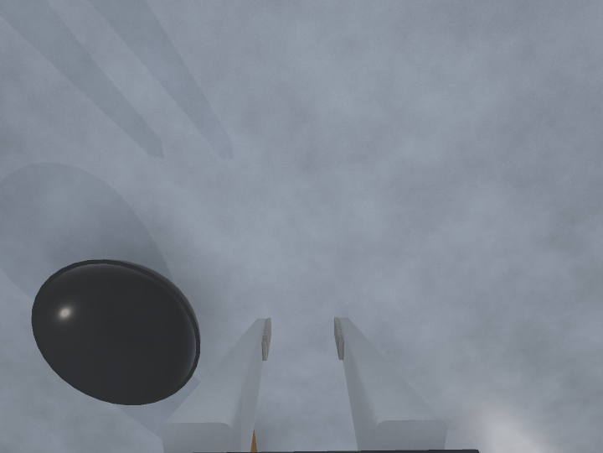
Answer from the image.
Must the end effector translate rightward to align with the surface at [150, 45]? True or false? -> false
The bowl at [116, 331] sideways from the fingers: how far, in cm? -> left 15.0 cm
What is the lateral distance, with direction, from the gripper tips to the surface at [485, 265], in cm? -> right 13.7 cm
